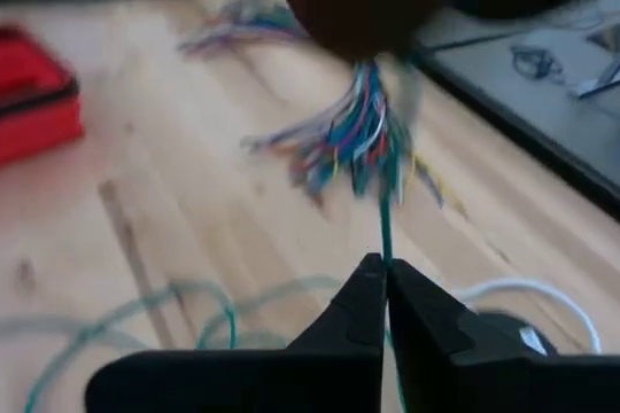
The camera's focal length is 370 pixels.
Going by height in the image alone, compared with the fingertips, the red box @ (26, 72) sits higher.
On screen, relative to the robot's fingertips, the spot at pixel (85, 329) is lower.
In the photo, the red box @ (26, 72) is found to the left of the gripper.
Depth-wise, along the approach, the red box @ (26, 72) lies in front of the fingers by 24.1 cm.
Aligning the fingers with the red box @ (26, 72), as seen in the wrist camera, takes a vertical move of 5.4 cm up.
